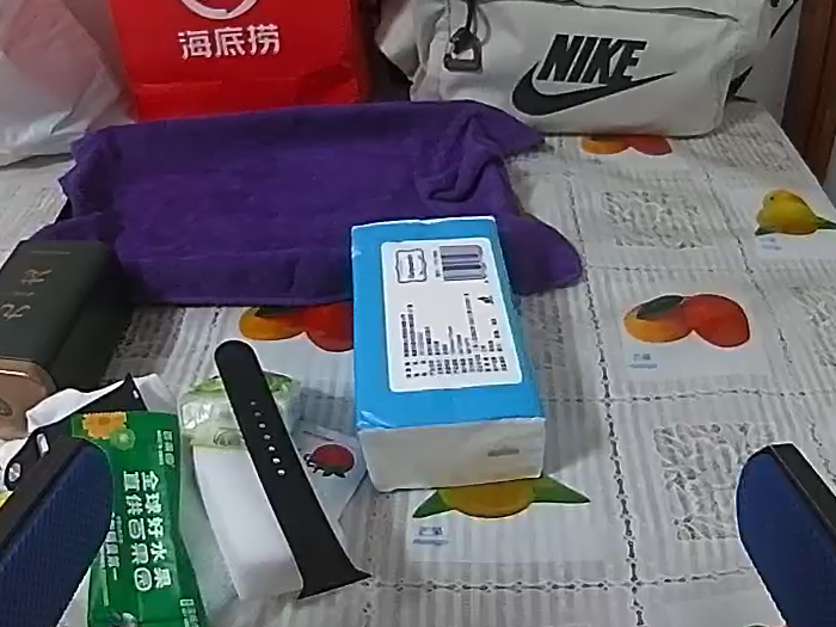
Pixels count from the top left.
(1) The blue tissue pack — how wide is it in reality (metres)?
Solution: Approx. 0.086 m
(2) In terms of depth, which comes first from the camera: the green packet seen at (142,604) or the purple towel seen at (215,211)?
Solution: The green packet
